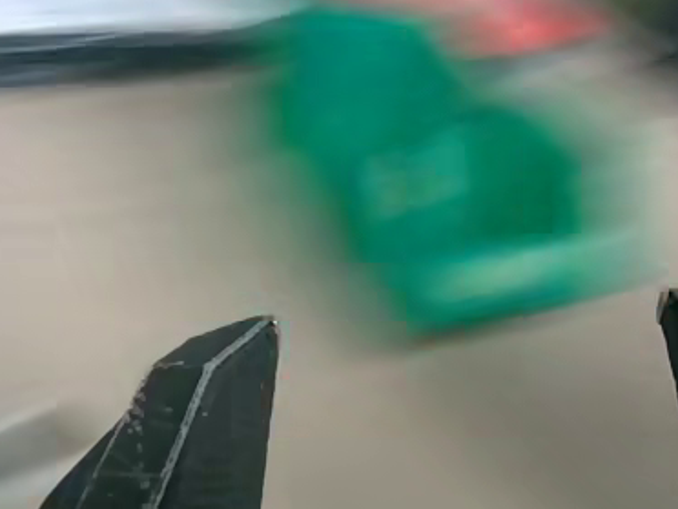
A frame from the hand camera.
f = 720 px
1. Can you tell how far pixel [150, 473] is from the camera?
roughly 0.064 m
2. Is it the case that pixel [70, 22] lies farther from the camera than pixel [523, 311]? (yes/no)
yes
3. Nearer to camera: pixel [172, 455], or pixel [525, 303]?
pixel [172, 455]
